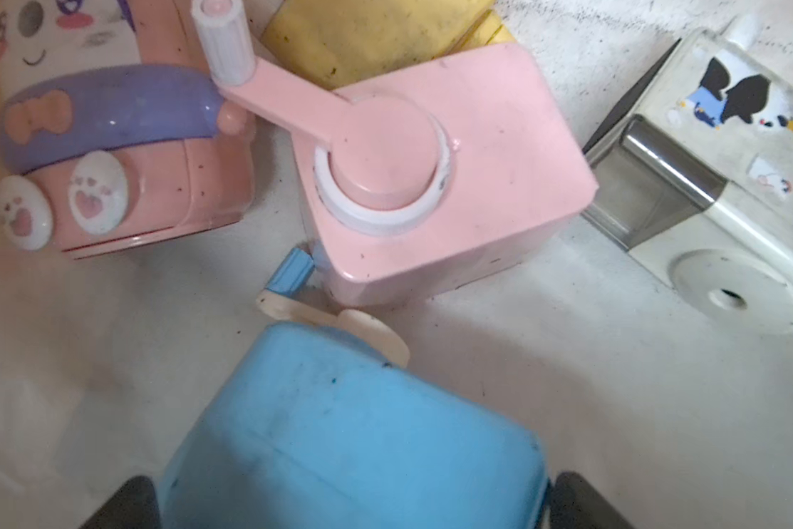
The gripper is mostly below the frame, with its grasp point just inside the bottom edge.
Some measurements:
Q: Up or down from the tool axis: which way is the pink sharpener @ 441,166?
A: Up.
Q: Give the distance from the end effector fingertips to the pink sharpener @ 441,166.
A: Approx. 3.1 in.
